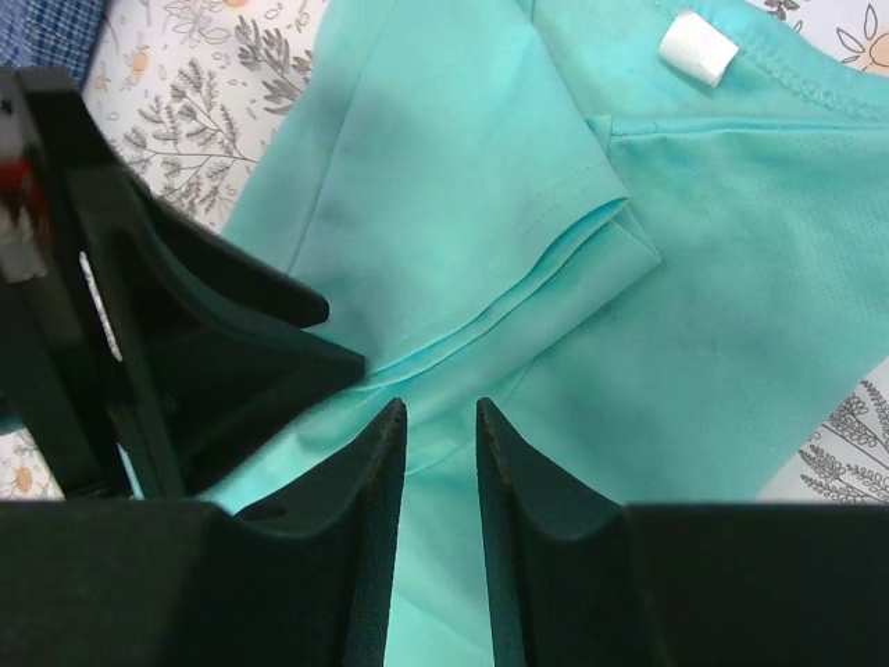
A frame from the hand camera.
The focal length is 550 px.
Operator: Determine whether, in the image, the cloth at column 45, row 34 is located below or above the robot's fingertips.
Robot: above
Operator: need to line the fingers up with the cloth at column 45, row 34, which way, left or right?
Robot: left
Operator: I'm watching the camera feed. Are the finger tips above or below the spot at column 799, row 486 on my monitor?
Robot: above
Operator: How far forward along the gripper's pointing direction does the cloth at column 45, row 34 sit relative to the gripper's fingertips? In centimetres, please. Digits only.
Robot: 26.5
